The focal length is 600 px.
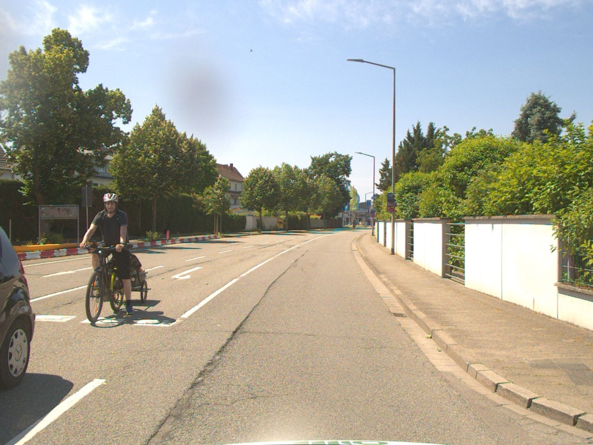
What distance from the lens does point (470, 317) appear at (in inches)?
380

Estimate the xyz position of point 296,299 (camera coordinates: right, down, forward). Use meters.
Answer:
(0.01, 1.48, 12.01)

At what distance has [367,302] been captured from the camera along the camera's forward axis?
39.4 feet

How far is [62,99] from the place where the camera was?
99.8 ft

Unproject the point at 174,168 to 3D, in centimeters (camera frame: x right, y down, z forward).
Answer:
(-852, -361, 4185)

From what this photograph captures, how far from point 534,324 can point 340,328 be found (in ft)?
9.42

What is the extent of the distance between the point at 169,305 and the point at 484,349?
19.0ft

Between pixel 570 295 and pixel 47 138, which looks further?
pixel 47 138

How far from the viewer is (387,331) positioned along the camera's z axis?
893cm

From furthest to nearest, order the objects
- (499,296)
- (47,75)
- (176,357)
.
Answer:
(47,75) → (499,296) → (176,357)

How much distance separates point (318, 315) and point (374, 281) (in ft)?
20.3

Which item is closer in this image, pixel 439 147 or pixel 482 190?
pixel 482 190

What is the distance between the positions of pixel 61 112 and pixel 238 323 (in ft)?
81.3

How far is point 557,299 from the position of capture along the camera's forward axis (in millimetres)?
9301

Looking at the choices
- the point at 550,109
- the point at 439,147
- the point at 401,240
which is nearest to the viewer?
the point at 401,240

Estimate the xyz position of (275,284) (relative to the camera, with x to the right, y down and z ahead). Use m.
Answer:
(-0.52, 1.45, 14.78)

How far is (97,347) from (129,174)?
36855mm

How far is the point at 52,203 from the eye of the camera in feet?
107

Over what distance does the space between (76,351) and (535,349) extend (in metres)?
5.48

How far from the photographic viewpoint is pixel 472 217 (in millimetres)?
13175

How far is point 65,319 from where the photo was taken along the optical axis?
897cm

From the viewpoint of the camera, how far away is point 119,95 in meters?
33.6

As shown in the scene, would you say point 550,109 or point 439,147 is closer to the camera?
point 550,109
